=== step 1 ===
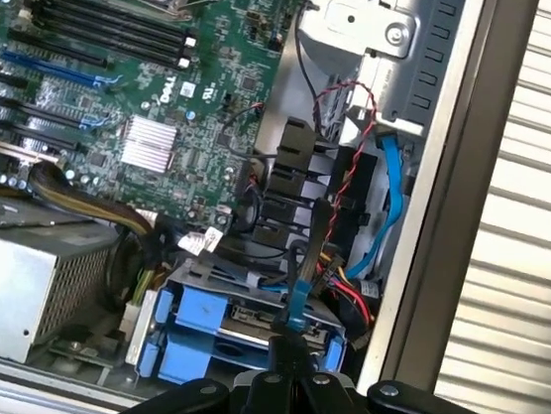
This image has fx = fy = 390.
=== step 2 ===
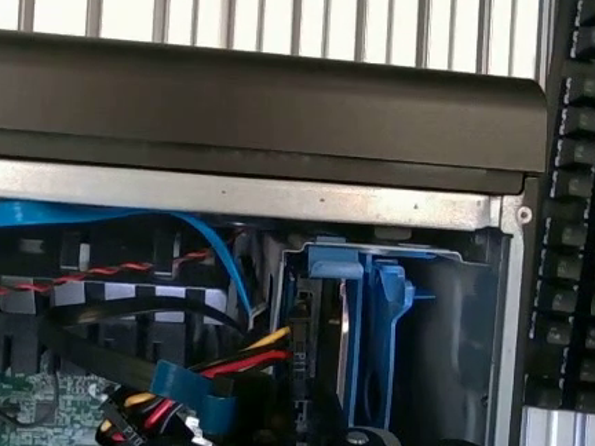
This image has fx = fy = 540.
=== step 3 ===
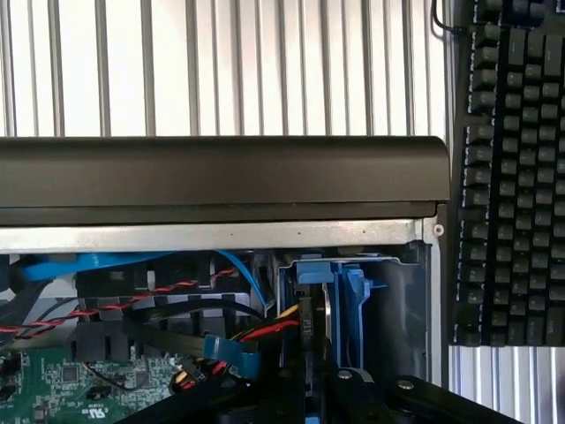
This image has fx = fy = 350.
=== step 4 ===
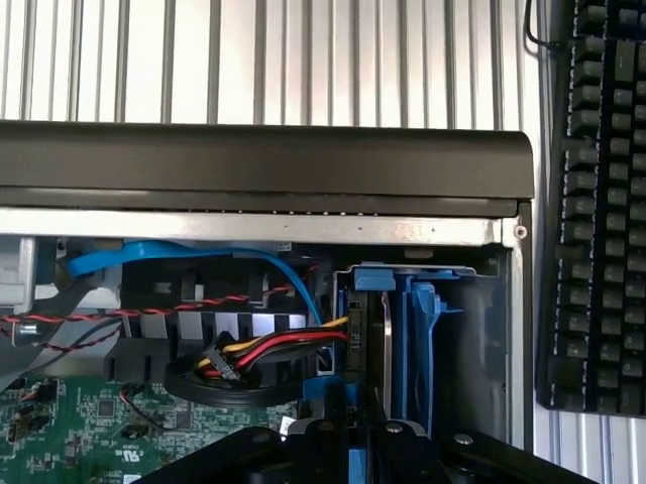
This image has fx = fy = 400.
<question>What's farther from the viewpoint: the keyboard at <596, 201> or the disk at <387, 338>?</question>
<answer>The keyboard.</answer>
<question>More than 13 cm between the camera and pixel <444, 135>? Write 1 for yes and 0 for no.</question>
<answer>1</answer>
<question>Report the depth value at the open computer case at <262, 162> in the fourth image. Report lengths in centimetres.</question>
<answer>15.4 cm.</answer>
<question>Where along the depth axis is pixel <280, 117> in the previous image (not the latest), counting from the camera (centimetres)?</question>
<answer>32.8 cm.</answer>
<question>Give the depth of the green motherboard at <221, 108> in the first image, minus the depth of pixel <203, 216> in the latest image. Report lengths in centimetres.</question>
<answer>21.2 cm.</answer>
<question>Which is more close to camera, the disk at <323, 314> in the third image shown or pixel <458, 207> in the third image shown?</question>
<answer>The disk at <323, 314> in the third image shown.</answer>
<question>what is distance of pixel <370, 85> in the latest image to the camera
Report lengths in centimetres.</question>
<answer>34.4 cm.</answer>
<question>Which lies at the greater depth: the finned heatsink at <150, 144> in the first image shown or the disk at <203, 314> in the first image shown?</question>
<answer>The finned heatsink.</answer>
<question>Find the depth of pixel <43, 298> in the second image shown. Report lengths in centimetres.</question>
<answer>22.0 cm.</answer>
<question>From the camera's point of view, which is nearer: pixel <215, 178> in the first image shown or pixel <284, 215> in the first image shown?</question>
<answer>Pixel <284, 215> in the first image shown.</answer>
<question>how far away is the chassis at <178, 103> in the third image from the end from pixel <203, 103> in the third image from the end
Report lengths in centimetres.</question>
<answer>0.7 cm.</answer>
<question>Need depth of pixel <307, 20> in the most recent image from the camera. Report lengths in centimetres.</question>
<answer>34.8 cm.</answer>
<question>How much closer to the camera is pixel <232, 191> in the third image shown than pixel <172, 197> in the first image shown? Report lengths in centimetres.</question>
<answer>22.1 cm.</answer>
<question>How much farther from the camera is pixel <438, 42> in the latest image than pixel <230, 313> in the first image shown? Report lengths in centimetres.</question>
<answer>10.8 cm.</answer>
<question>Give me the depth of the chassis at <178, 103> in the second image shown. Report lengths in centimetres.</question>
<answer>14.9 cm.</answer>
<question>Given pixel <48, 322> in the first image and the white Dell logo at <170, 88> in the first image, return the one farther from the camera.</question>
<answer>The white Dell logo at <170, 88> in the first image.</answer>
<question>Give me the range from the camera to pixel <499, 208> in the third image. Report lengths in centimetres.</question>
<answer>30.4 cm.</answer>
